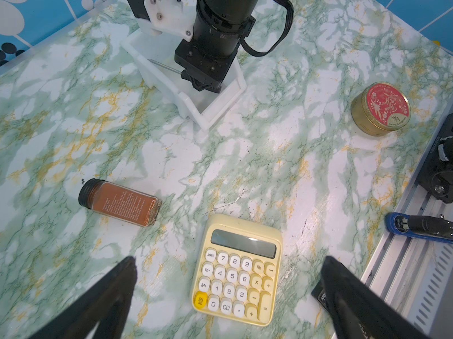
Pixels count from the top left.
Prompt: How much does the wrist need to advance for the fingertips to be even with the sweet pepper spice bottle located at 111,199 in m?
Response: 0.16 metres

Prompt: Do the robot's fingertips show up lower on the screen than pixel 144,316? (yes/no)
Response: No

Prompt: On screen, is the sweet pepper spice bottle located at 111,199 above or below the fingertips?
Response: Above

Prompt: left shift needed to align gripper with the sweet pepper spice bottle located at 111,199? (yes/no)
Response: Yes

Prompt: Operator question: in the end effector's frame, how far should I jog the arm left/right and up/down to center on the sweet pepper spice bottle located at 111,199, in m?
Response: 0.16 metres left / 0.08 metres down

